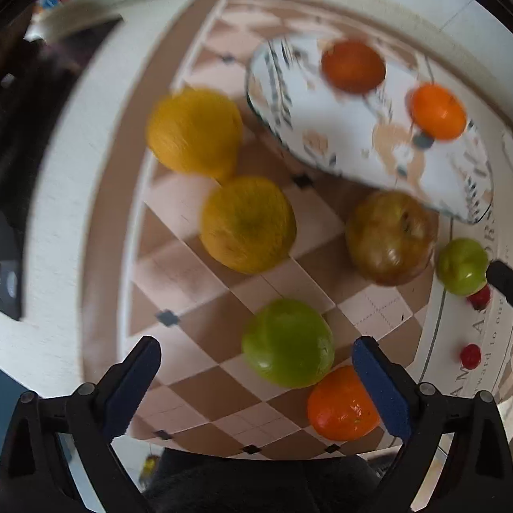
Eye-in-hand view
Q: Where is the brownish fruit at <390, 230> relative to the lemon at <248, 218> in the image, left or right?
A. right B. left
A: A.
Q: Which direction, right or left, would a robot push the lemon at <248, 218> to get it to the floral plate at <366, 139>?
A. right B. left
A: A.
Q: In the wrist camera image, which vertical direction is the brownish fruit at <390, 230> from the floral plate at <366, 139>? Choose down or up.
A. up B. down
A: B.
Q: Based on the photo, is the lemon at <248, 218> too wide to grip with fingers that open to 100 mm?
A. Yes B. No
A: B.
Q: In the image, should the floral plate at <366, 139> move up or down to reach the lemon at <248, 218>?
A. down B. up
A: A.
